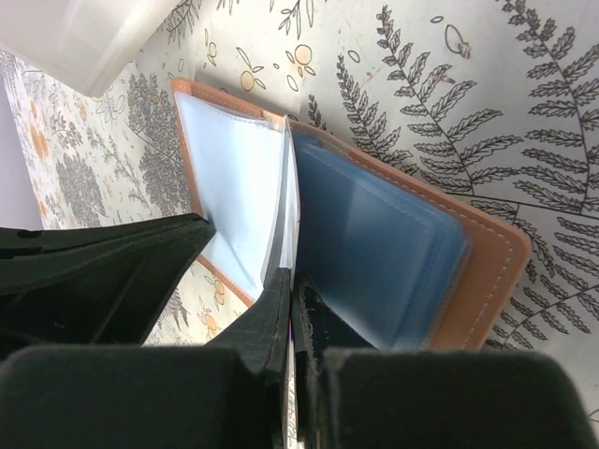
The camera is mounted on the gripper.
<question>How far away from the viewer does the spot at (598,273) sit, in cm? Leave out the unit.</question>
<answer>9.1</answer>
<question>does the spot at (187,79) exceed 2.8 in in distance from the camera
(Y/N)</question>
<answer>Y</answer>
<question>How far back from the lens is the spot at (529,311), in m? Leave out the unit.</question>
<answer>0.105</answer>
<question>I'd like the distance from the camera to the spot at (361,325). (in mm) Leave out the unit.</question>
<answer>132</answer>
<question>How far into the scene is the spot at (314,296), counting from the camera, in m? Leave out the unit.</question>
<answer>0.112</answer>
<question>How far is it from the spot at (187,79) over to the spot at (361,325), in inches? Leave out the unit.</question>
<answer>5.1</answer>
